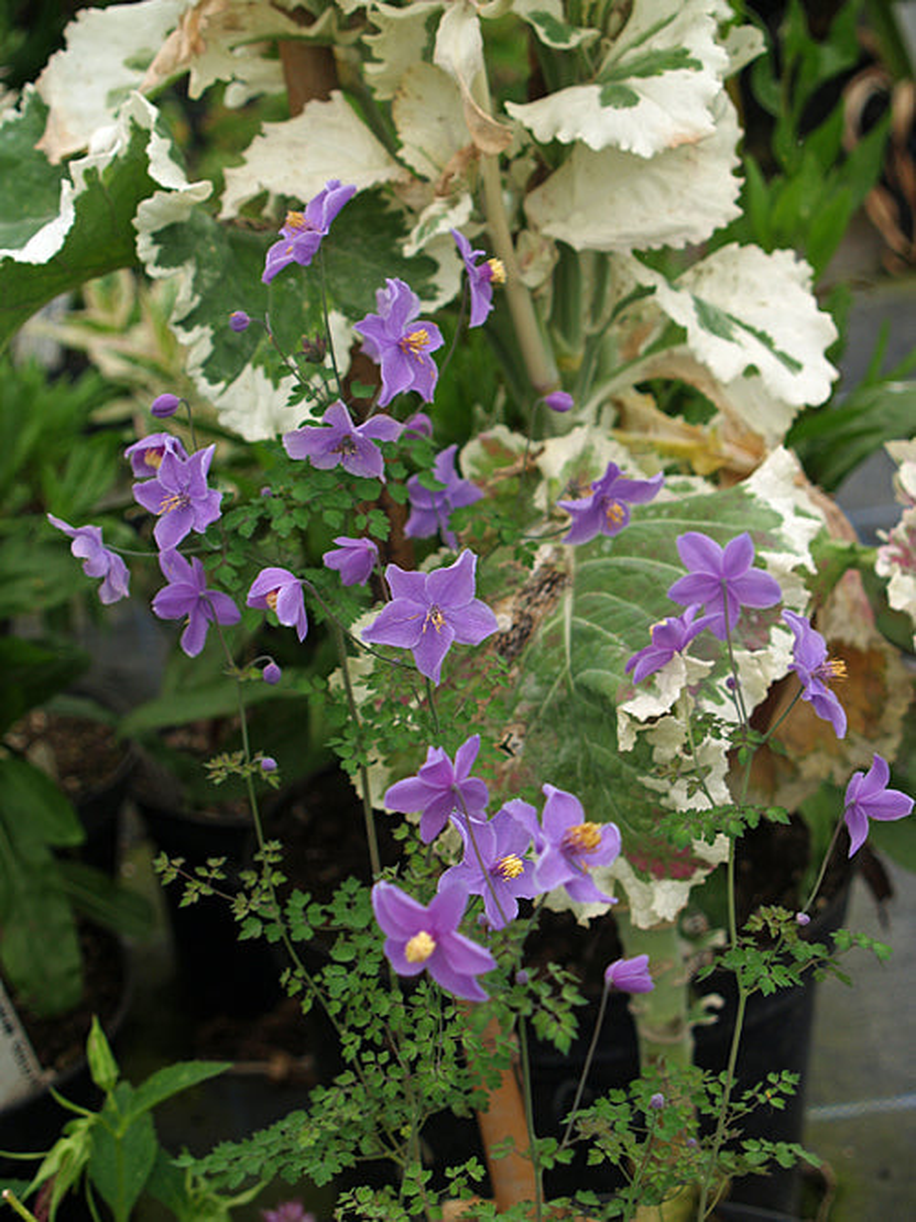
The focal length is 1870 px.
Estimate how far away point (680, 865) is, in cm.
54.7
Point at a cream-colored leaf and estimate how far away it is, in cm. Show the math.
Location: (642, 195)
Endpoints: (528, 218), (735, 173)
Size in the image = sqrt((735 - 528)^2 + (218 - 173)^2) = 212 px
Physical size: about 6.8 cm
Distance from the camera = focal length * physical size / size in the image = 1870 * 6.8 / 212 = 60.0 cm
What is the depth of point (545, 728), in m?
0.57
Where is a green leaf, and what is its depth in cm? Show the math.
Location: (281, 301)
Endpoints: (182, 338), (405, 235)
Size in the image = sqrt((405 - 182)^2 + (338 - 235)^2) = 246 px
Physical size: about 7.8 cm
Distance from the camera = focal length * physical size / size in the image = 1870 * 7.8 / 246 = 59.3 cm
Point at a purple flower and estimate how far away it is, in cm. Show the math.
Location: (433, 614)
Endpoints: (369, 643), (473, 594)
Size in the image = sqrt((473 - 369)^2 + (643 - 594)^2) = 115 px
Physical size: about 2.9 cm
Distance from the camera = focal length * physical size / size in the image = 1870 * 2.9 / 115 = 47.2 cm
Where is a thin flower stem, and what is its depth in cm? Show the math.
Location: (361, 763)
Endpoints: (336, 621), (378, 876)
Size in the image = sqrt((378 - 336)^2 + (876 - 621)^2) = 258 px
Physical size: about 7.4 cm
Distance from the camera = focal length * physical size / size in the image = 1870 * 7.4 / 258 = 53.6 cm
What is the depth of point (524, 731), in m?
0.57
